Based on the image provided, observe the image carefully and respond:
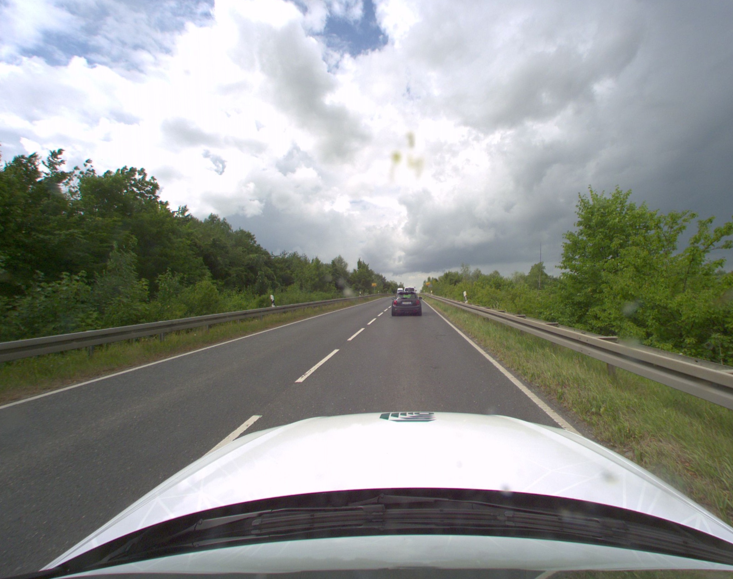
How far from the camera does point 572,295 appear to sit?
369 inches

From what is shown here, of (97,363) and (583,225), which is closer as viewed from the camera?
(97,363)

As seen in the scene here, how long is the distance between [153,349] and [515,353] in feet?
27.6

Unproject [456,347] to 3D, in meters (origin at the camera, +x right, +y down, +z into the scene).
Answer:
(2.34, 1.47, 8.33)

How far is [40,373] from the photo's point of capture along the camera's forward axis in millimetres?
6551

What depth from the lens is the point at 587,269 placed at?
8739 mm

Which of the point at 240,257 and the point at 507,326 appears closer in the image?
the point at 507,326

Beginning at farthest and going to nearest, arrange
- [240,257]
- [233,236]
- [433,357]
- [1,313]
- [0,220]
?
[233,236] > [240,257] > [0,220] > [1,313] > [433,357]

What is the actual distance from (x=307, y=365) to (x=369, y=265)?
71.1 metres

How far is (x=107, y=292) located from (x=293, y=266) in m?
64.0

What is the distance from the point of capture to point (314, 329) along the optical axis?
13.0 metres

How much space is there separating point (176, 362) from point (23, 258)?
10974 millimetres

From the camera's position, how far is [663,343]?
20.3 ft

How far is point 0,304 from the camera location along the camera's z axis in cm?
882

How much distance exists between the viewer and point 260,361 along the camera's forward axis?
7635 mm

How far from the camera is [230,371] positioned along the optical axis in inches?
264

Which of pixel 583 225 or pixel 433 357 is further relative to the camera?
pixel 583 225

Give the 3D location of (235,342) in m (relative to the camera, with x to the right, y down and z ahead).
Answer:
(-3.79, 1.56, 10.34)

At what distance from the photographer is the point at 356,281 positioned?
246ft

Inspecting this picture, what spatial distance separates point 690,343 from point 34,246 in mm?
20954

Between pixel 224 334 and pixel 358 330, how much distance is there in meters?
4.40

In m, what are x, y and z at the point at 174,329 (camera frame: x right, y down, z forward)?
(-5.16, 1.08, 9.76)

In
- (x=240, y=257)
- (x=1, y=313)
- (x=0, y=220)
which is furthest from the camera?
(x=240, y=257)
